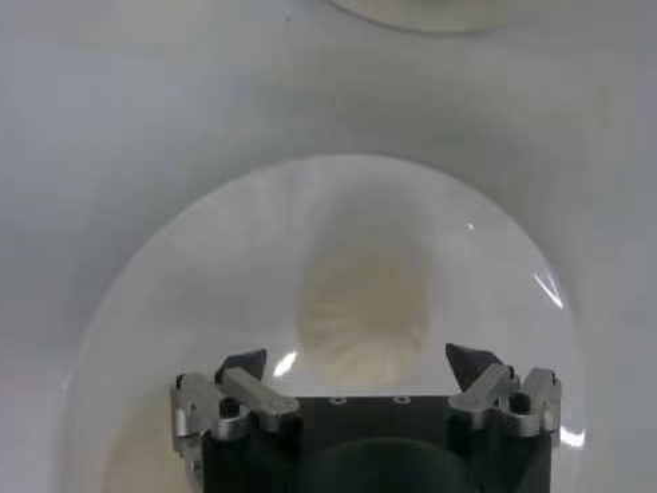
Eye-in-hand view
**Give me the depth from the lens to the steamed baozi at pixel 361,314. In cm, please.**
27 centimeters

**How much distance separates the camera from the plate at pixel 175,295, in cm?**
24 centimeters

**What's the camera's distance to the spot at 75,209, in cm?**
24 centimeters

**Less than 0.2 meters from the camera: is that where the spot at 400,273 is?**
No

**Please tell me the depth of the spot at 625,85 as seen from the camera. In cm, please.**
32 centimeters

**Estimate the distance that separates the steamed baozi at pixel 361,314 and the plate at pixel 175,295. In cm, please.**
11 centimeters

